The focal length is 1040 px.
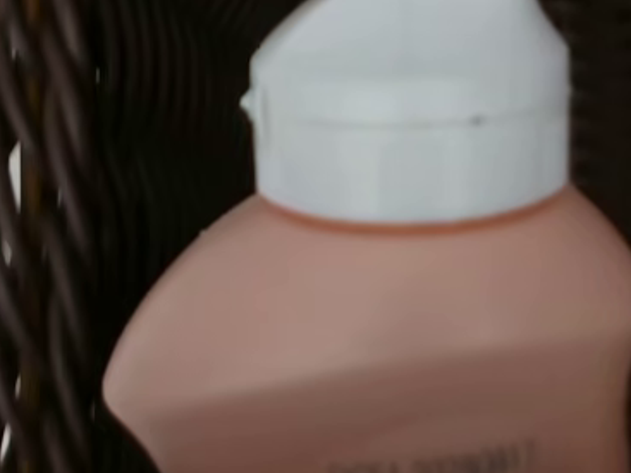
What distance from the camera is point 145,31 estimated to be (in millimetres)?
153

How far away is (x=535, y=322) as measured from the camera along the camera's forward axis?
0.08 m

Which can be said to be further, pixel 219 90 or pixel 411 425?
pixel 219 90

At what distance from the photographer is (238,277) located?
0.09m

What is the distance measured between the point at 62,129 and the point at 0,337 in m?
0.03

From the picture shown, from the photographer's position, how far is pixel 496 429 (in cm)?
8.5

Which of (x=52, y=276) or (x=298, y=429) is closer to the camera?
(x=298, y=429)

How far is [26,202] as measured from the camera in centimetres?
13.8

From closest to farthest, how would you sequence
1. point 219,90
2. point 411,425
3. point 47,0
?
point 411,425 < point 47,0 < point 219,90

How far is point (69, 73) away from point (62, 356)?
37 millimetres

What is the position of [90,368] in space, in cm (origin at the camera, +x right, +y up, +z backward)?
(-3.0, -1.7, -14.0)

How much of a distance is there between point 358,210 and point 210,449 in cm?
2.4

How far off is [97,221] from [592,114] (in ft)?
0.33

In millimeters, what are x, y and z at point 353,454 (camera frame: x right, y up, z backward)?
(3, -18, -86)

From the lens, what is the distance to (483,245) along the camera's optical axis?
0.278ft

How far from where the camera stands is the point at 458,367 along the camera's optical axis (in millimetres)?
84

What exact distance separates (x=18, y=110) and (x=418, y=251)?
71 mm

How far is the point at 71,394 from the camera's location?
0.14 metres

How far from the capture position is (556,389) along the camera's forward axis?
86 millimetres

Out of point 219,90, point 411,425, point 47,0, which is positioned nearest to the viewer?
point 411,425

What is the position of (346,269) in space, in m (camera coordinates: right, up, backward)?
(0.003, -0.003, -0.086)

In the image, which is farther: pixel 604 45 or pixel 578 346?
pixel 604 45
